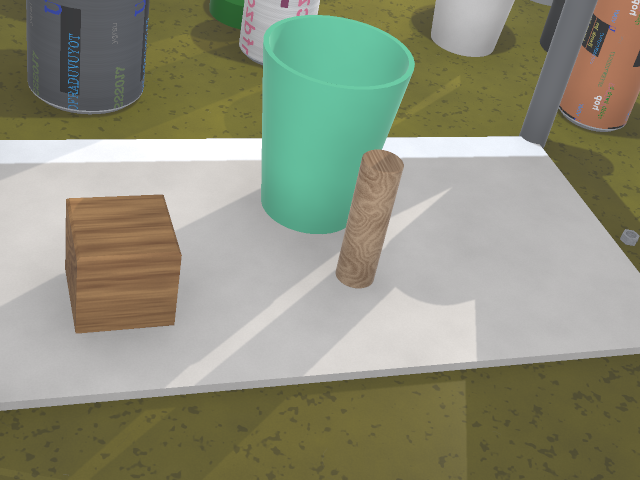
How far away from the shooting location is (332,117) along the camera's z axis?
493 millimetres

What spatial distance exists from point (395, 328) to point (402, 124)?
215 millimetres

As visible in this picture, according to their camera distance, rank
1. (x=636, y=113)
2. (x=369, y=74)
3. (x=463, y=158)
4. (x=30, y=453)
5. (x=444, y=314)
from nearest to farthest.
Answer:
(x=30, y=453) < (x=444, y=314) < (x=369, y=74) < (x=463, y=158) < (x=636, y=113)

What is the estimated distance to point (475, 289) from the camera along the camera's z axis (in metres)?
0.54

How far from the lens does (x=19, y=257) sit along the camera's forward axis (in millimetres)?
495

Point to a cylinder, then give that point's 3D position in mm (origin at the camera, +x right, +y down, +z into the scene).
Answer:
[369, 217], at (25, -11, 491)

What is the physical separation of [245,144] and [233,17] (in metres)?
0.17

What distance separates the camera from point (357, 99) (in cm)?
48.7

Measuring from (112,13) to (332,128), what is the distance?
0.556 ft

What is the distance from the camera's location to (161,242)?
1.475 ft

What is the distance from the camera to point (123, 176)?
0.56m

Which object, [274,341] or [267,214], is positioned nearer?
[274,341]

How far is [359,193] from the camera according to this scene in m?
0.49

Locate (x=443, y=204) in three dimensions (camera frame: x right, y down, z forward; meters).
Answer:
(0.075, -0.022, 0.597)

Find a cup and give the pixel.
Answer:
(324, 115)

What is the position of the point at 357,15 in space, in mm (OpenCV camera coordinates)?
(31, -184, 802)

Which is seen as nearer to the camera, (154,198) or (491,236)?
(154,198)

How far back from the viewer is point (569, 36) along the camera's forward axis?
0.63 metres

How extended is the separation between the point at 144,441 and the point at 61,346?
64 millimetres
